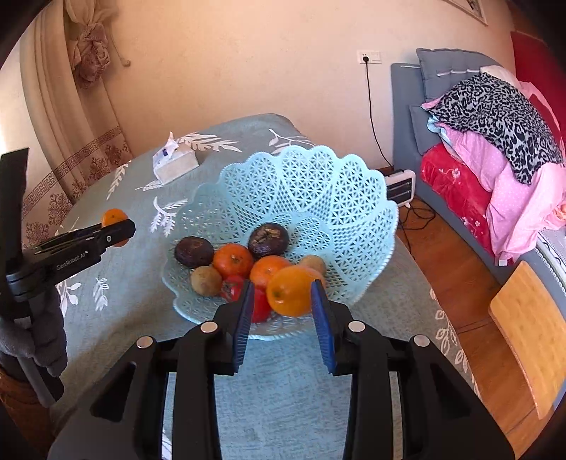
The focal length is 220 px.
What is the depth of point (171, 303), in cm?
20.2
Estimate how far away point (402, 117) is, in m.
1.12
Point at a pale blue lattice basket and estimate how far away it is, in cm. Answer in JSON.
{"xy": [318, 191], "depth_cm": 24.3}
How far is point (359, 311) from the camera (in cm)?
15.3
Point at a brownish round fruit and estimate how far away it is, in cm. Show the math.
Pixel: (206, 280)
Edges: (206, 265), (206, 297)
Apparent size = 297 - 265 = 32 px
Real size: about 2.6 cm
Depth = focal length * real size / apparent size = 220 * 2.6 / 32 = 17.9 cm
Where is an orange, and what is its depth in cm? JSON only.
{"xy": [114, 217], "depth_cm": 17.0}
